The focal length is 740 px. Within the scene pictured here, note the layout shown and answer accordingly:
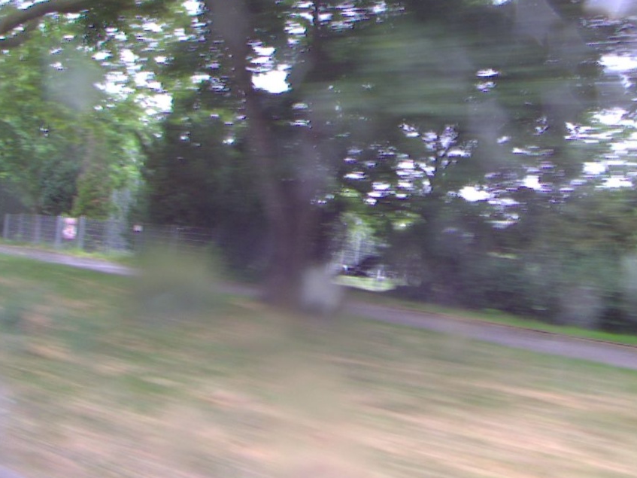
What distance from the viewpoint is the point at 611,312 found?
15296 millimetres

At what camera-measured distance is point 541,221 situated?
59.6 feet

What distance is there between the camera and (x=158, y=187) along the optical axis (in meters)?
26.3

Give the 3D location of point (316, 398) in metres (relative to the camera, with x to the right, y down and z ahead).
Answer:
(-0.01, 1.35, 6.50)

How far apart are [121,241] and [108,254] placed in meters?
0.73

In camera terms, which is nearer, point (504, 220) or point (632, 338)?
point (632, 338)

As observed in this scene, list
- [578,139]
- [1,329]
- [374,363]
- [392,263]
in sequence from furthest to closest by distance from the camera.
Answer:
1. [392,263]
2. [1,329]
3. [374,363]
4. [578,139]

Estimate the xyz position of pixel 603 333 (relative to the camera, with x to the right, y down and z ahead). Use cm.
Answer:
(610, 192, 1520)

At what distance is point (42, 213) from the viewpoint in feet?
138

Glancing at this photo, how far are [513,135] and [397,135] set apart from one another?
2.16m

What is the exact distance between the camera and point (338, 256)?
21.7 m

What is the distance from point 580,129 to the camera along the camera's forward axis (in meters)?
5.53

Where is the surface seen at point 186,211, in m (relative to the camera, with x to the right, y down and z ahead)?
(-4.43, -0.87, 26.21)

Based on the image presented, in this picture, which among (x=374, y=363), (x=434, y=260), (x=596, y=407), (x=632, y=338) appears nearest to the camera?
(x=596, y=407)

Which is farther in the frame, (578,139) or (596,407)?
(596,407)

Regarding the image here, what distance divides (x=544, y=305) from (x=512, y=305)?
2.29 metres

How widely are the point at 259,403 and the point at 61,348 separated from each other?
305 cm

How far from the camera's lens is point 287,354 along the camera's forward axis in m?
8.10

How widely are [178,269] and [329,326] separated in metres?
15.8

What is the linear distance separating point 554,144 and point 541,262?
12.7 m

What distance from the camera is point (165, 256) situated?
2650cm

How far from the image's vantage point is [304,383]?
274 inches

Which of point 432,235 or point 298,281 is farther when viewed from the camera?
point 432,235
